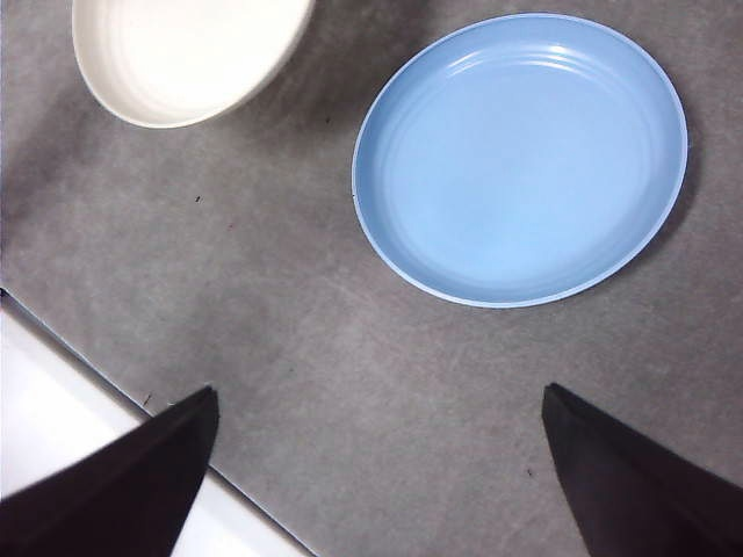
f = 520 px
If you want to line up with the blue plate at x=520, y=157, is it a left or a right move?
right

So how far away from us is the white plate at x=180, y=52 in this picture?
38.4 centimetres

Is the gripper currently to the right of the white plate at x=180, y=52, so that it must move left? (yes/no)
yes

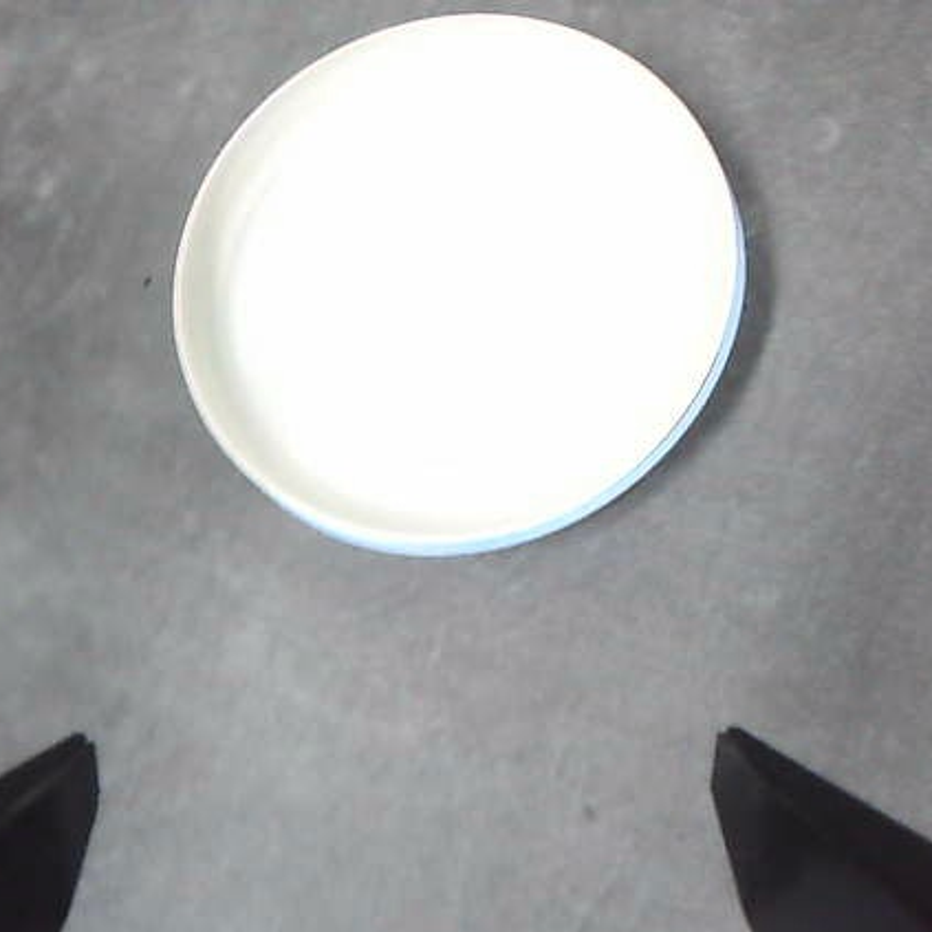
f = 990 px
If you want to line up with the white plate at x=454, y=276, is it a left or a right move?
right

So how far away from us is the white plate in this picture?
38.7 centimetres

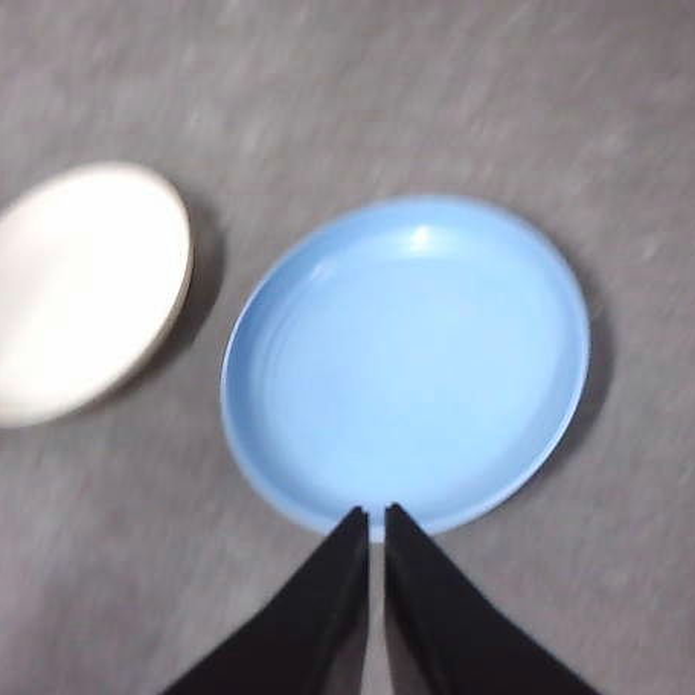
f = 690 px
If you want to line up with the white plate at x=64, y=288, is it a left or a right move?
left

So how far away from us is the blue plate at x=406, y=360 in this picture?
38.3 centimetres

